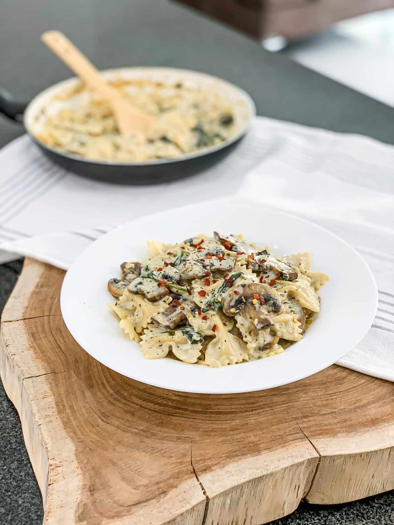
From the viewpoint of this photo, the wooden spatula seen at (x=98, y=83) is 1.167 meters away.
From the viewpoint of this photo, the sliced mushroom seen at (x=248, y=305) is 0.728 meters away.
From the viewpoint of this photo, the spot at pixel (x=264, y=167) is 1.108 meters away.
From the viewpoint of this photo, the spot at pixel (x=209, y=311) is 0.734 meters away.
